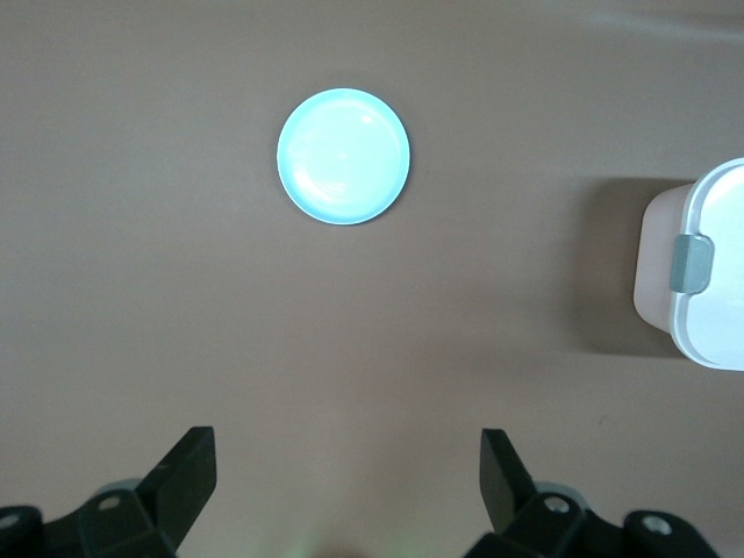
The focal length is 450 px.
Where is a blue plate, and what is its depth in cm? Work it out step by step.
Pixel: (344, 157)
Edge pixels: (343, 88), (343, 224)
Size in pixels = 224 - 88 = 136 px
Actual size: about 18.6 cm
Distance from the camera = focal length * actual size / size in pixels = 450 * 18.6 / 136 = 61.5 cm
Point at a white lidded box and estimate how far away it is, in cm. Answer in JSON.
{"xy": [702, 314], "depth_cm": 50.3}
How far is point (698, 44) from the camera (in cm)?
61.1
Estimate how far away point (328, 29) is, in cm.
62.2
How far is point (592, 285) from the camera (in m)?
0.66
